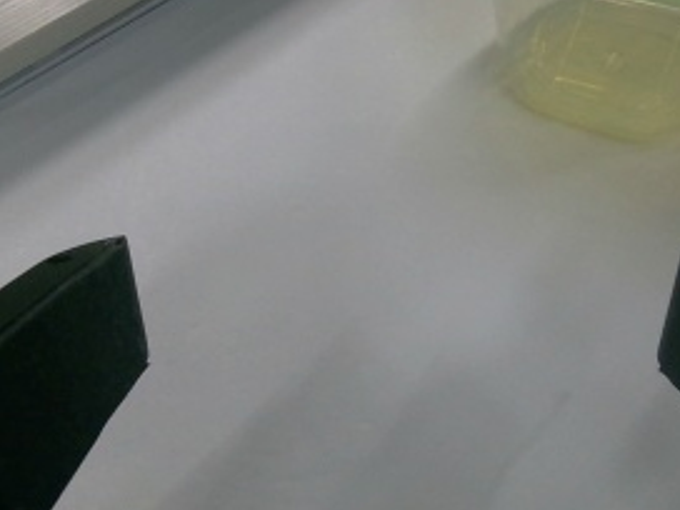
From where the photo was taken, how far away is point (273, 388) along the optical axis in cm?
13.3

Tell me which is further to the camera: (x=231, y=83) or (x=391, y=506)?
(x=231, y=83)

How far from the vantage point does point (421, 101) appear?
180 mm

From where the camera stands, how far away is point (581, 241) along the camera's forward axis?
5.72 inches

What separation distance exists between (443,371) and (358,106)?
0.310 ft

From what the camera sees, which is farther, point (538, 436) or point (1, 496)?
point (538, 436)

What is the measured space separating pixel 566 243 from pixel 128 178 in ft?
0.44

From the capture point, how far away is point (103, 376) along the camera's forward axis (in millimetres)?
82

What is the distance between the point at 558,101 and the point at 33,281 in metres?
0.16

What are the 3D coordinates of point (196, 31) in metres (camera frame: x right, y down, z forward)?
(-0.054, -0.085, 0.211)

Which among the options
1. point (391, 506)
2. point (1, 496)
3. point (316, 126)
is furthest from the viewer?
point (316, 126)

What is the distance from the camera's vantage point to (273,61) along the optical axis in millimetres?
198

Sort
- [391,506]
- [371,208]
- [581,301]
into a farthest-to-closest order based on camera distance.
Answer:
1. [371,208]
2. [581,301]
3. [391,506]

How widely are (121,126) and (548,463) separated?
0.546 ft

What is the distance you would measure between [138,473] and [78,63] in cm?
15.5

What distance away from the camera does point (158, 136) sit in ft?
0.60

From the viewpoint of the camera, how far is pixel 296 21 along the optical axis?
0.683ft

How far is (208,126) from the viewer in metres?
0.18

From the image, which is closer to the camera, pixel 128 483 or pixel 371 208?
pixel 128 483

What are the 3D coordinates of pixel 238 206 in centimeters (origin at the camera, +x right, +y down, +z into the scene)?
(-3.0, -1.5, 16.5)

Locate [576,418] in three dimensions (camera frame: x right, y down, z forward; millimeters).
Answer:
(55, 38, 121)

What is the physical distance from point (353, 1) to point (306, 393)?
6.05 inches

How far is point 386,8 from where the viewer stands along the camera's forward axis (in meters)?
0.21
